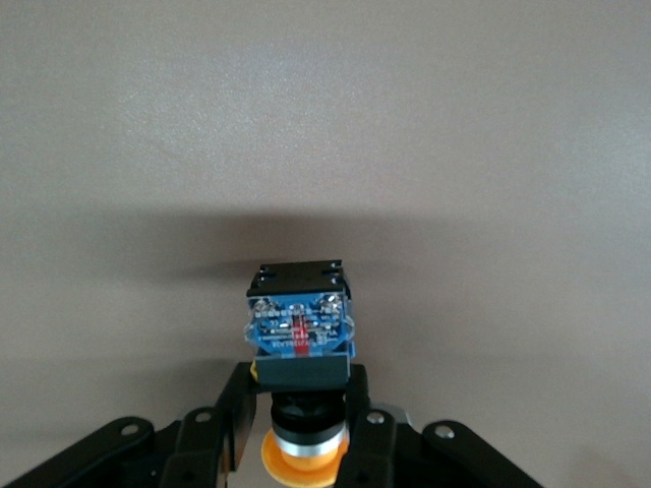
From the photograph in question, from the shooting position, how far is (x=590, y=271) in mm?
183

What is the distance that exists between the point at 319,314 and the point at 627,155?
0.520ft

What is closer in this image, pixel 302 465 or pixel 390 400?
pixel 302 465

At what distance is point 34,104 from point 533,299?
0.22 metres

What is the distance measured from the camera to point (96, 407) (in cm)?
16.9

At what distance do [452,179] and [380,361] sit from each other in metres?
0.09

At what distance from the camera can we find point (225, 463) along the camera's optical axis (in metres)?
0.12

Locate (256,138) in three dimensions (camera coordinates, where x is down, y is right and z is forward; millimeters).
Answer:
(-43, -29, 158)

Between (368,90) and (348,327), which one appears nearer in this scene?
(348,327)

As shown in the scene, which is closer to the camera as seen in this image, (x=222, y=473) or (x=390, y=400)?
(x=222, y=473)

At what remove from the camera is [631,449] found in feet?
0.66

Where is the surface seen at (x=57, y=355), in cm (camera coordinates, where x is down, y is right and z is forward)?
(4.6, -11.4, 16.3)

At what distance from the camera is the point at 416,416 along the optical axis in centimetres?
18.6

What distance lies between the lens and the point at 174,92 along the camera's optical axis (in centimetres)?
15.2

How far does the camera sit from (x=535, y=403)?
191 millimetres

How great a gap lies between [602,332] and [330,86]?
0.17m

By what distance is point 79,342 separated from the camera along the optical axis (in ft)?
0.54
